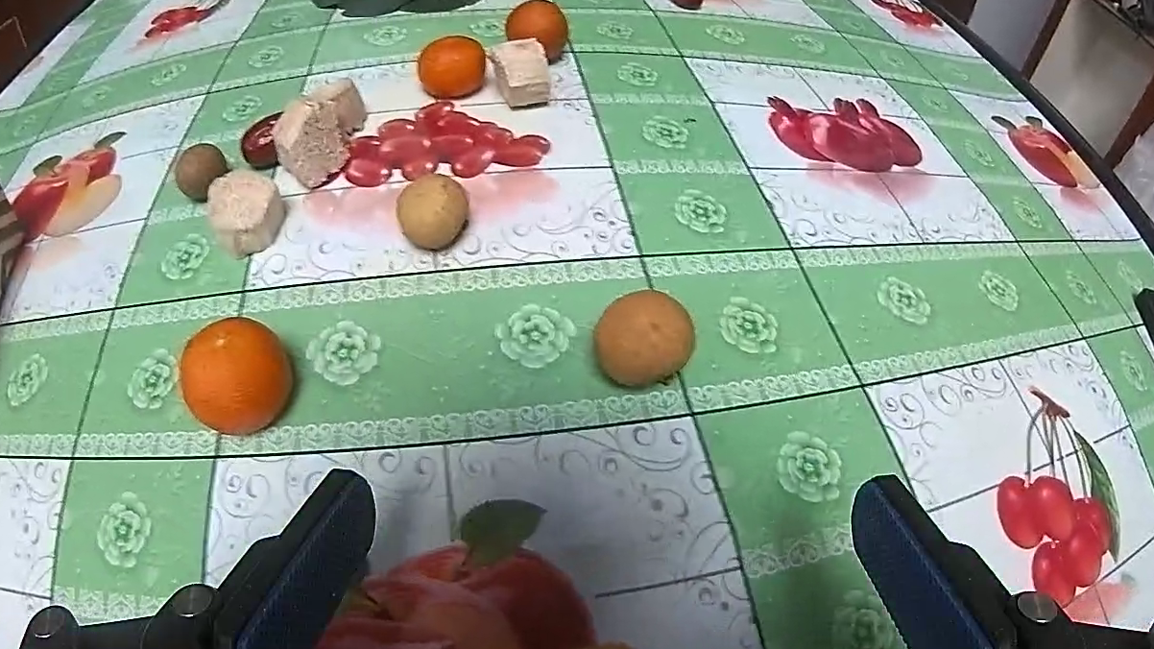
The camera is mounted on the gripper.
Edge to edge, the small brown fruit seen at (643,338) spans 2.7 centimetres.
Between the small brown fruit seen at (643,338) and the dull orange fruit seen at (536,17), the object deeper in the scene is the dull orange fruit.
